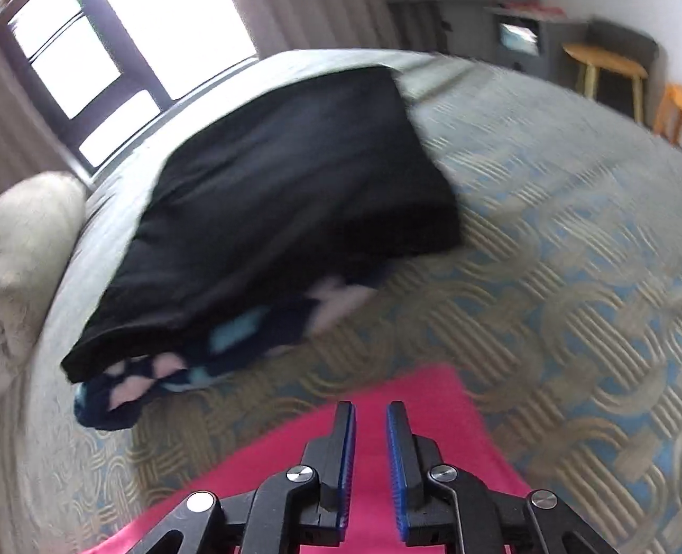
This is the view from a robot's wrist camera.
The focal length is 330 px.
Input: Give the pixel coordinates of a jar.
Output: I don't see any jar in this image.
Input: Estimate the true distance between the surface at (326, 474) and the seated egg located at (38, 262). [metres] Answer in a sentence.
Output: No seated egg in view, so I can't say.
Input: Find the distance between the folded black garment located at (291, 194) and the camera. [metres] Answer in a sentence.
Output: Looking through the camera, the folded black garment located at (291, 194) is about 0.17 meters away.
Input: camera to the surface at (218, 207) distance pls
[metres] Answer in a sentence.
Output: Along the camera's viewing axis, the surface at (218, 207) is 0.20 meters out.
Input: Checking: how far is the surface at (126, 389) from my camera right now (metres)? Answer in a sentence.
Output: The image puts the surface at (126, 389) at a depth of 0.18 meters.
